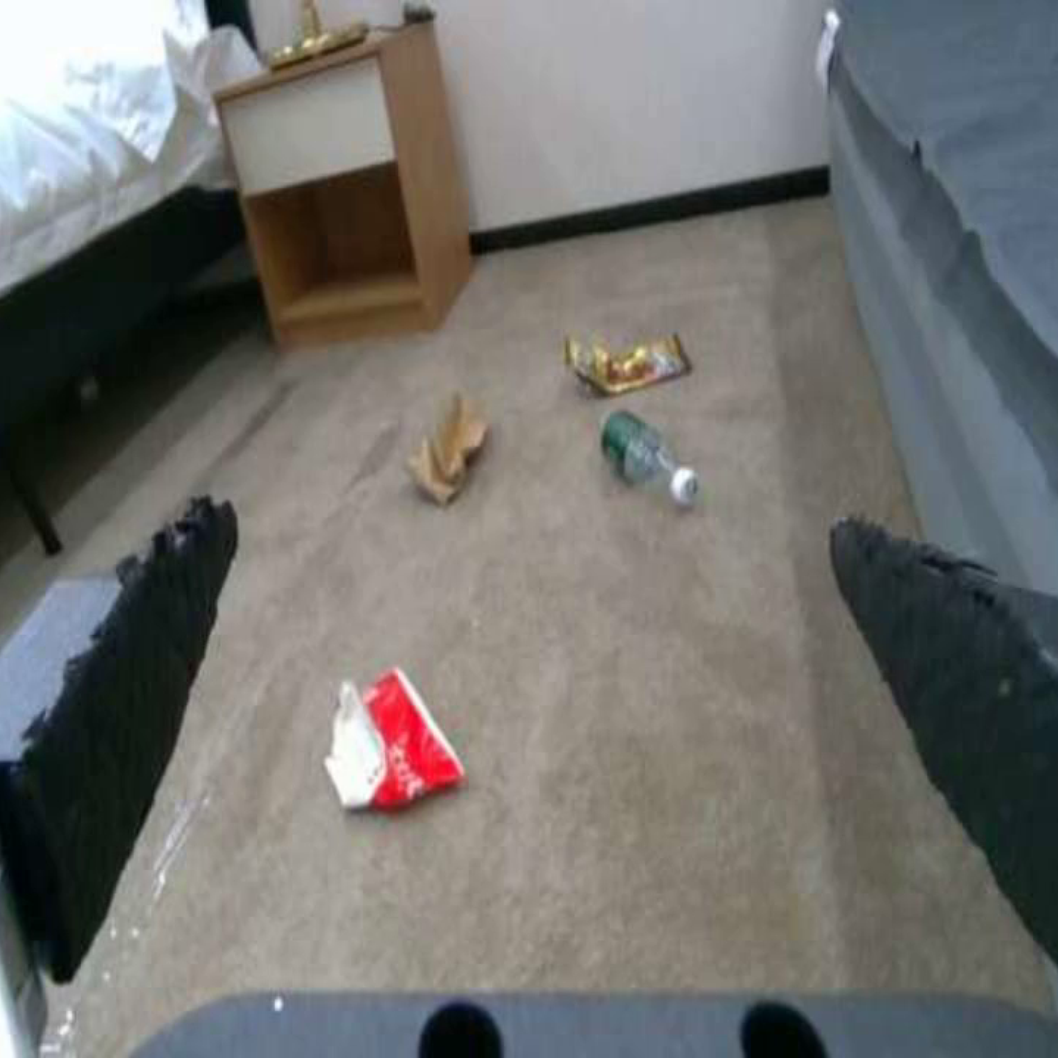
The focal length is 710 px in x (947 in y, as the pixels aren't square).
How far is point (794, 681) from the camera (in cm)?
67.0
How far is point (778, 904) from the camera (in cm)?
53.0
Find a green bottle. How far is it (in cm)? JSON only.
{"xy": [644, 450], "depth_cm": 92.7}
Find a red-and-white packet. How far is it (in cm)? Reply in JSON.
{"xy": [393, 744], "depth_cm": 71.0}
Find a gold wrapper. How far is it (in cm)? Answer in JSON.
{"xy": [626, 360], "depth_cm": 118.4}
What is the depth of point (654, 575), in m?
0.823
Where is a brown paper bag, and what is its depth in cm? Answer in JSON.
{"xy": [448, 445], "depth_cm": 107.3}
